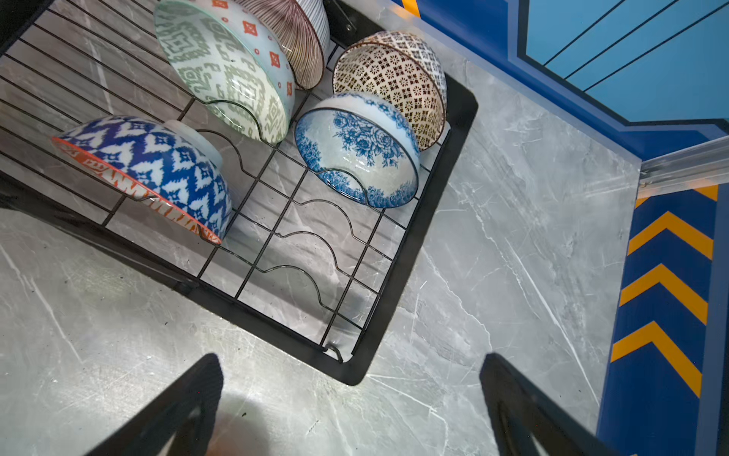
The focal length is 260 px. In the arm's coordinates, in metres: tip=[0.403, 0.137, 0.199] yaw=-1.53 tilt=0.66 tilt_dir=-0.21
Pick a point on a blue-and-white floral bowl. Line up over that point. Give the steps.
Blue-and-white floral bowl: at (355, 136)
Spot straight below the gripper: (319, 301)
Gap right in the image ≈ 0.031 m
Gap up in the image ≈ 0.158 m
Image right, in the arm's axes = (cos(yaw), sin(yaw)) = (cos(-1.53), sin(-1.53)) = (0.041, -0.999)
Image up, in the arm's axes = (-sin(yaw), cos(yaw)) = (0.999, 0.041)
Move = gap right × image right + gap up × image up = 0.031 × (0.041, -0.999) + 0.158 × (0.999, 0.041) = (0.159, -0.024) m
Goal = tip + move = (0.403, 0.137) + (0.159, -0.024) = (0.562, 0.113) m
Distance to move = √(0.159² + (-0.024)²) = 0.161 m
Lined up before moving (within 0.02 m)? 0.161 ≥ 0.02, so no
